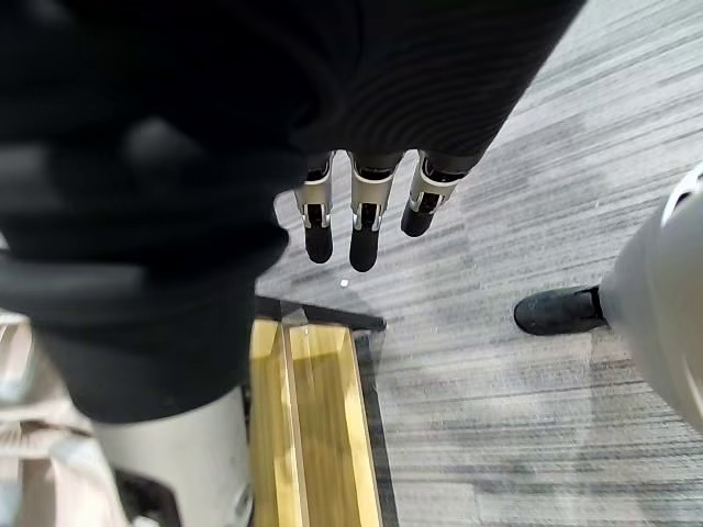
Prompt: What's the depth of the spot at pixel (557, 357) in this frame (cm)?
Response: approx. 49.8 centimetres

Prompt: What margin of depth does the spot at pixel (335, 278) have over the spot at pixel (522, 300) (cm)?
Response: approx. 17.0 centimetres

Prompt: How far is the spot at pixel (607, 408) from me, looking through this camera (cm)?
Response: approx. 46.3 centimetres

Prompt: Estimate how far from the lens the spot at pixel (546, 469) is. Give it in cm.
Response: approx. 48.5 centimetres

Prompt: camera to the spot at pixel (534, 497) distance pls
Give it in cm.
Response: approx. 48.6 centimetres

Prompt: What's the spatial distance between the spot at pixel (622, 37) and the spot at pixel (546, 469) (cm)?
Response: approx. 68.8 centimetres

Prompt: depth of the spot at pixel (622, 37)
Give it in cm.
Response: approx. 51.9 centimetres

